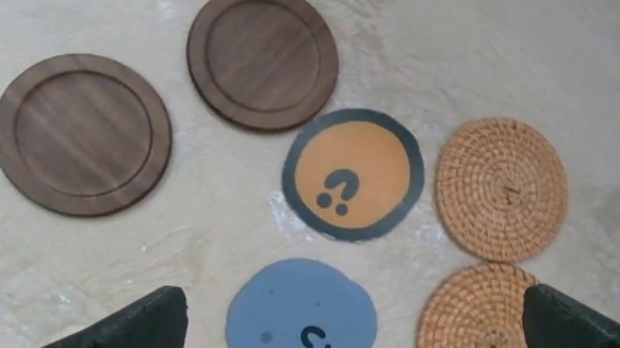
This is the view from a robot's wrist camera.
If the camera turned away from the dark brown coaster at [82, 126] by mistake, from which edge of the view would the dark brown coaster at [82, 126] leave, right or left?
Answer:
left
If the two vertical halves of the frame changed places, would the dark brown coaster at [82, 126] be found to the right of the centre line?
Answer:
yes
